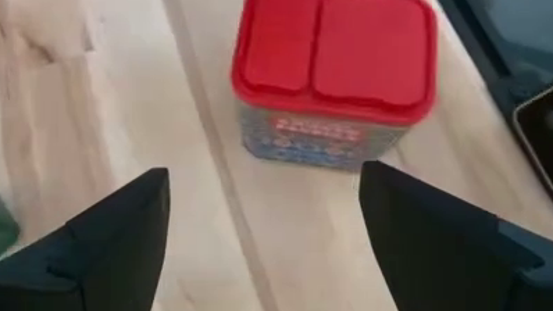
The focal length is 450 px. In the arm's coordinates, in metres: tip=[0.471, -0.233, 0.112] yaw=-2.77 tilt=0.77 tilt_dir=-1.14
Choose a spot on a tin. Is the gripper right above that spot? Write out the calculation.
Tin: at (336, 75)
Going straight down, the gripper lands at: (262, 246)
Gap right in the picture ≈ 0.024 m
Gap up in the picture ≈ 0.040 m
Picture right, in the arm's axes = (cos(yaw), sin(yaw)) = (cos(-2.77), sin(-2.77)) = (-0.932, -0.363)
Picture up, in the arm's axes = (-sin(yaw), cos(yaw)) = (0.363, -0.932)
Move = gap right * picture right + gap up * picture up = 0.024 * (-0.932, -0.363) + 0.040 * (0.363, -0.932) = (-0.008, -0.046) m
Target = tip + move = (0.471, -0.233) + (-0.008, -0.046) = (0.463, -0.279) m
Distance to move = sqrt((-0.008)^2 + (-0.046)^2) = 0.047 m
Lined up (within 0.02 m)? 0.047 >= 0.02, so no
